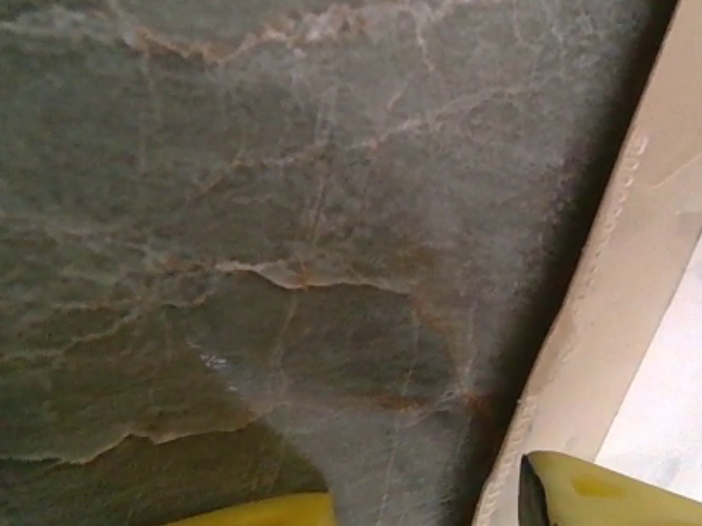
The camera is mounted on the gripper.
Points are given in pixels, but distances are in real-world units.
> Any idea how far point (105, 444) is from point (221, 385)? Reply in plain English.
About 1.3 centimeters, straight-line.
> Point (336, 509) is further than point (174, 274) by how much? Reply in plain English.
Point (336, 509) sits 2.8 centimeters further back.
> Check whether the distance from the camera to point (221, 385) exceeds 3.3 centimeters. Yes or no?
Yes.
